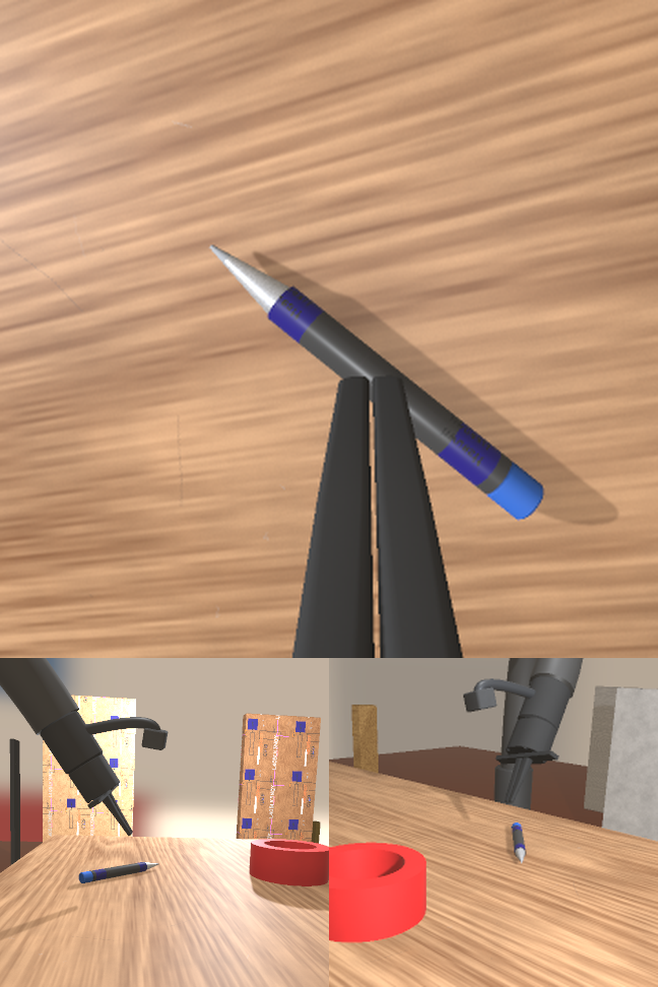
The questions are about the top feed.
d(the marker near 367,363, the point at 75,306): 0.124 m.
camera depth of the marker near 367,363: 0.169 m.
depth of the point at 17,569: 0.243 m.
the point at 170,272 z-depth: 0.198 m.
